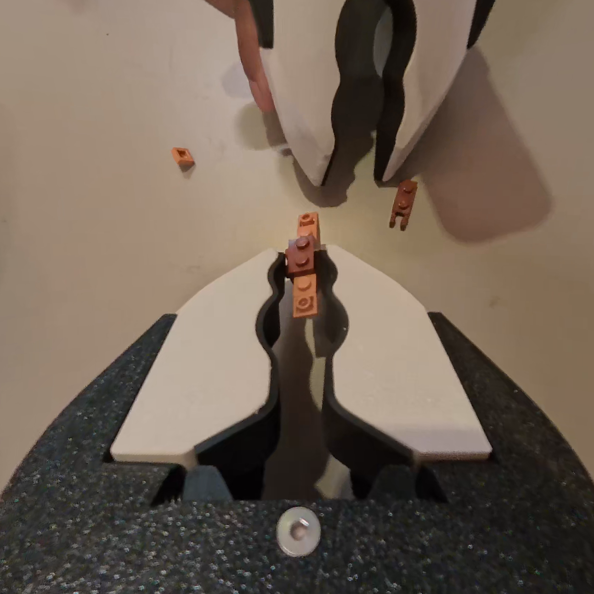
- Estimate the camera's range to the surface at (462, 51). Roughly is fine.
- about 13 centimeters
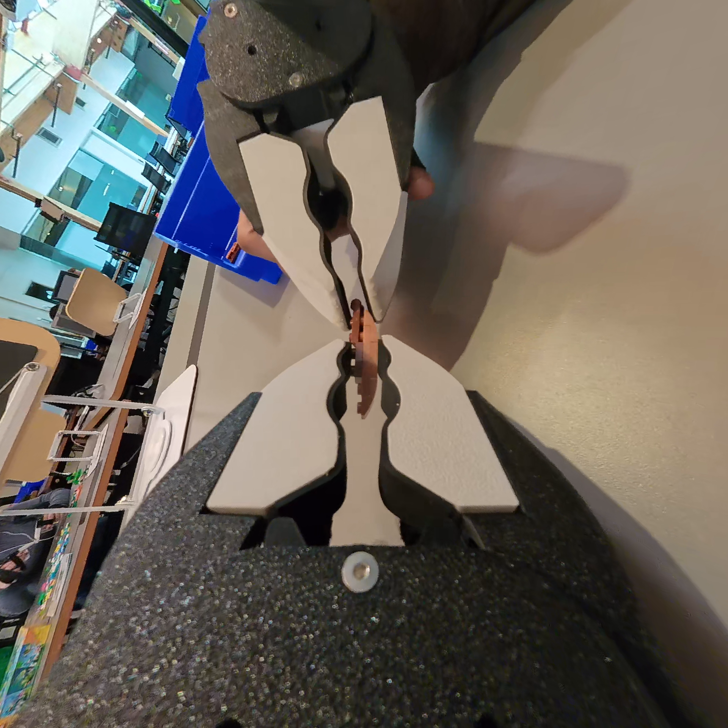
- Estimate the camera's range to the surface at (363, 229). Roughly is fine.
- about 13 centimeters
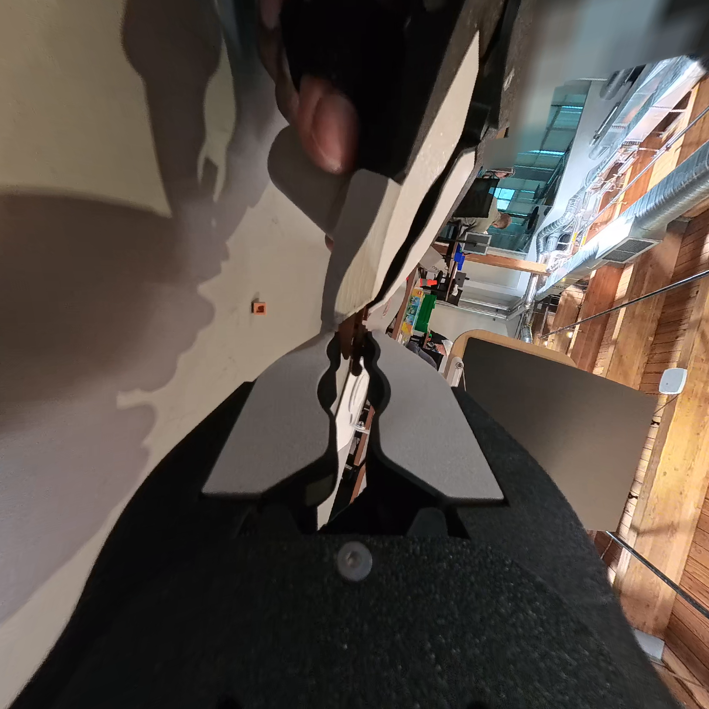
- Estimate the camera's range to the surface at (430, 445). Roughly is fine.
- about 8 centimeters
